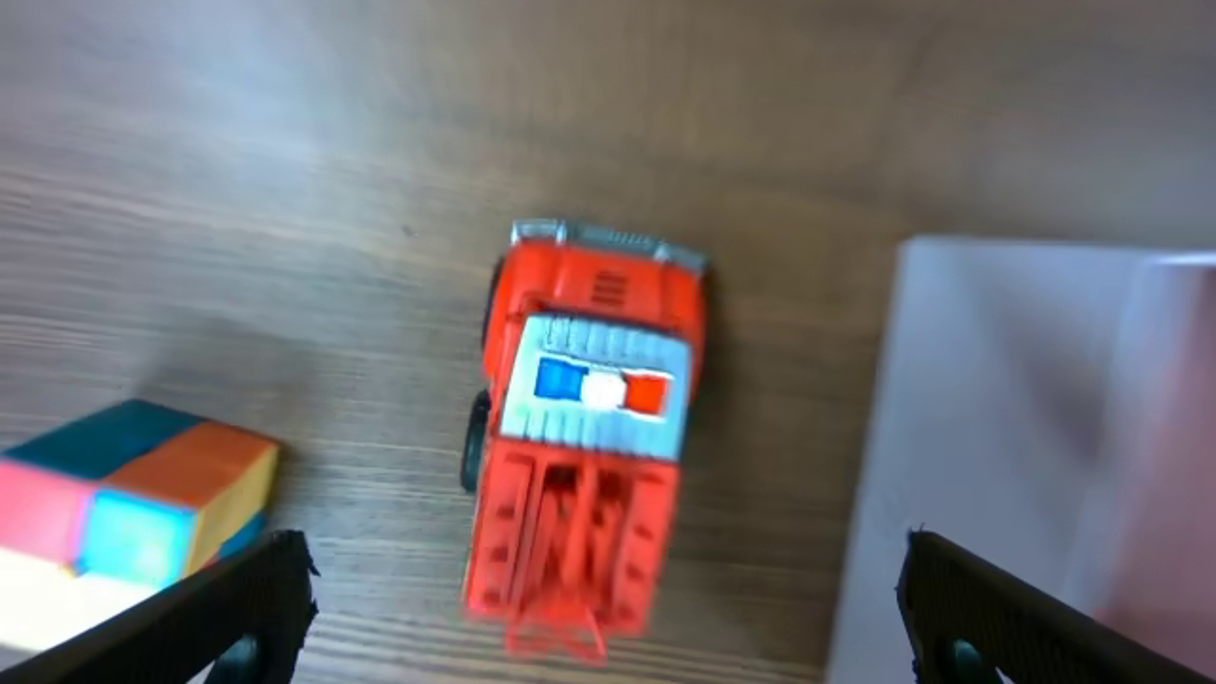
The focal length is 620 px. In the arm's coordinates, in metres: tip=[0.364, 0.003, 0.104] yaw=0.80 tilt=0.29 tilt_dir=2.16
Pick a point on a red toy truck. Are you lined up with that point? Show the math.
Red toy truck: at (593, 333)
Where the gripper would land: (591, 455)
Offset right in the picture: about 0.001 m
Offset up in the picture: about 0.028 m
Picture right, in the arm's axes = (cos(yaw), sin(yaw)) = (cos(0.80), sin(0.80)) = (0.697, 0.717)
Picture up, in the arm's axes = (-sin(yaw), cos(yaw)) = (-0.717, 0.697)
Move = offset right * picture right + offset up * picture up = 0.001 * (0.697, 0.717) + 0.028 * (-0.717, 0.697) = (-0.019, 0.020) m
Target = tip + move = (0.364, 0.003) + (-0.019, 0.020) = (0.345, 0.023) m
Length of the move = sqrt((-0.019)^2 + 0.020^2) = 0.028 m
Lined up (within 0.02 m)? 0.028 >= 0.02, so no
